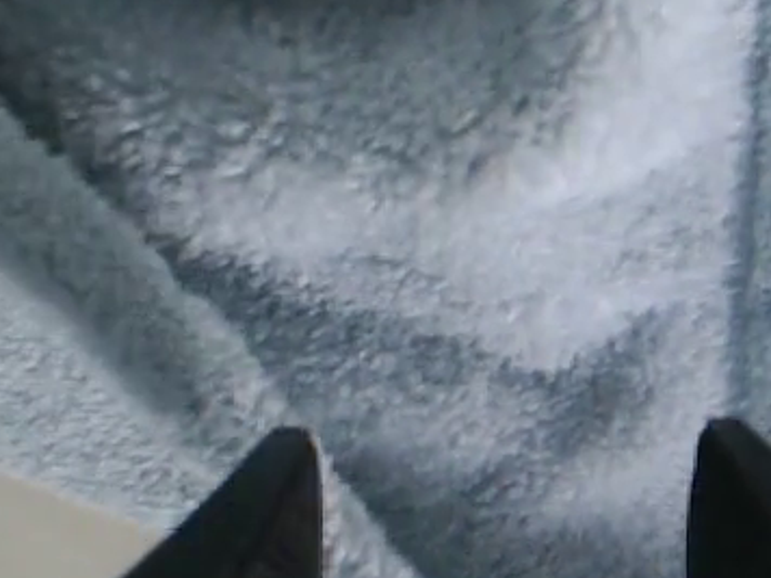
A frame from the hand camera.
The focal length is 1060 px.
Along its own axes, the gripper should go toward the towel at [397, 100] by 0.5 in to the left and 1.5 in up.
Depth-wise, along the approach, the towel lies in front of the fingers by 1.4 in.
